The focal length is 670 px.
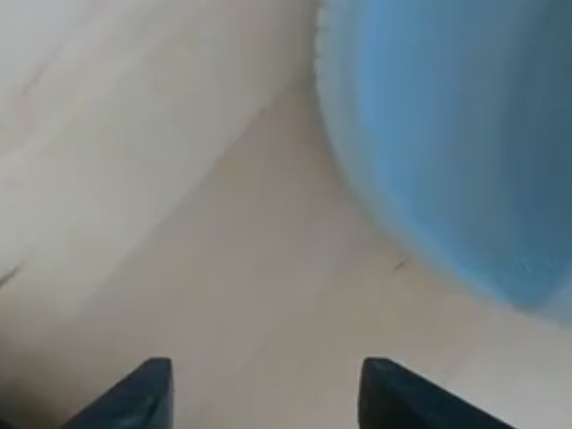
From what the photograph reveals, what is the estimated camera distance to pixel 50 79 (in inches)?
6.52

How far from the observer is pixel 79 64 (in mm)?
166

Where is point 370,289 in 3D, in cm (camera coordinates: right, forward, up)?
(2.4, 19.7, -2.2)

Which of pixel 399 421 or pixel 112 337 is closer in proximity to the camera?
pixel 399 421

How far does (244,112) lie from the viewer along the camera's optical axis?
17.7 centimetres

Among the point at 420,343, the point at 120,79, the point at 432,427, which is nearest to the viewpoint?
the point at 432,427

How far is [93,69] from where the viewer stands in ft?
0.55

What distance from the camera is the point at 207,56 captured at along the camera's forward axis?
172 millimetres

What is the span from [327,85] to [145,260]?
67 millimetres

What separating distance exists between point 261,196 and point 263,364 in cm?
5.1

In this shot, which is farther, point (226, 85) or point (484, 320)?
point (484, 320)

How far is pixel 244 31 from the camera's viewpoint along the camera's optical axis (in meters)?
0.17

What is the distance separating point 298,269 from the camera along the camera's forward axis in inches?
7.54

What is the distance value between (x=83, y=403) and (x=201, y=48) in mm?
112

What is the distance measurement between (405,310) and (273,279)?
1.61 inches

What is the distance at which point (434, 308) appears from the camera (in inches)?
7.97

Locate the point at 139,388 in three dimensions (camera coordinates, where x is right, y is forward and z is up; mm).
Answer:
(-20, 89, -24)
